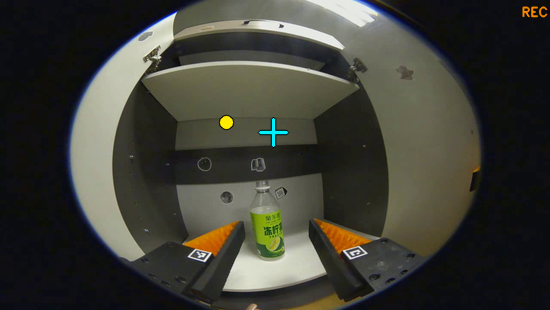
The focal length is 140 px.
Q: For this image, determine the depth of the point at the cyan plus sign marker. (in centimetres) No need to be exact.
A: 44 centimetres
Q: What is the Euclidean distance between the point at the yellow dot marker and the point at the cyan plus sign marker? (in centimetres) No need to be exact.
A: 16 centimetres
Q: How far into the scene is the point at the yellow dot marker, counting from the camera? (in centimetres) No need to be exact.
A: 40 centimetres
